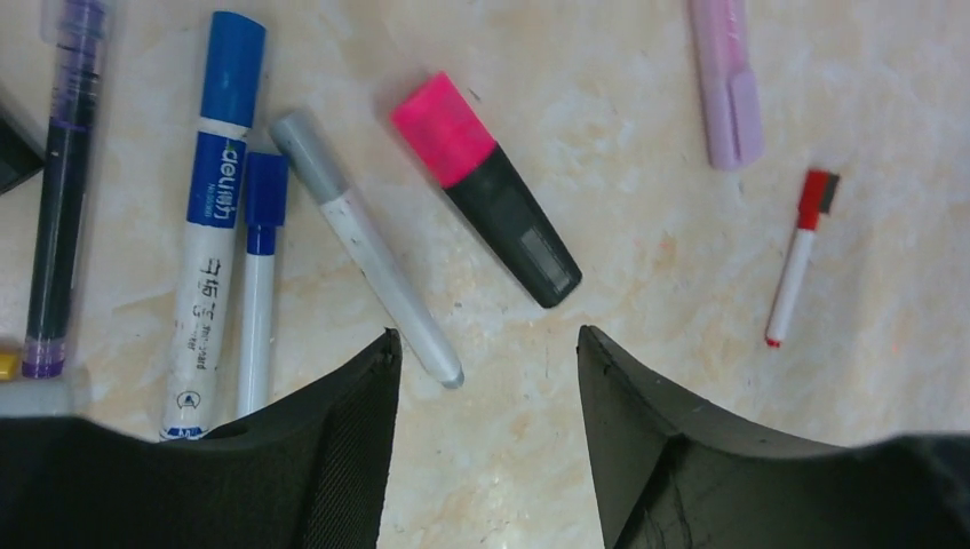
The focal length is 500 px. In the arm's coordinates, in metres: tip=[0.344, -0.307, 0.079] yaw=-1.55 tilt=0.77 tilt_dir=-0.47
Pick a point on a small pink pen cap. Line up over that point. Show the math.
Small pink pen cap: at (729, 86)
Going straight down, the gripper lands at: (431, 293)
Gap right in the image ~ 0.137 m
Gap up in the image ~ 0.087 m
Image right, in the arm's axes = (cos(yaw), sin(yaw)) = (cos(-1.55), sin(-1.55)) = (0.021, -1.000)
Image up, in the arm's axes = (-sin(yaw), cos(yaw)) = (1.000, 0.021)
Move = gap right * image right + gap up * image up = 0.137 * (0.021, -1.000) + 0.087 * (1.000, 0.021) = (0.090, -0.135) m
New position = tip + move = (0.344, -0.307) + (0.090, -0.135) = (0.434, -0.442) m
Length of the move = sqrt(0.090**2 + (-0.135)**2) = 0.162 m
Lined up already (within 0.02 m)? 0.162 >= 0.02, so no
